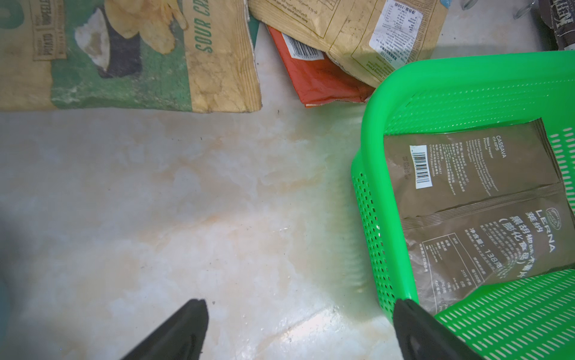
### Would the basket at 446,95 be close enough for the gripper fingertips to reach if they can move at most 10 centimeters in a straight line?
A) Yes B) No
B)

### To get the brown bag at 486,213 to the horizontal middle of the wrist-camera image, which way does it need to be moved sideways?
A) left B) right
A)

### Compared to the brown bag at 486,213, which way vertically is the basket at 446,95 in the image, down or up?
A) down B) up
B)

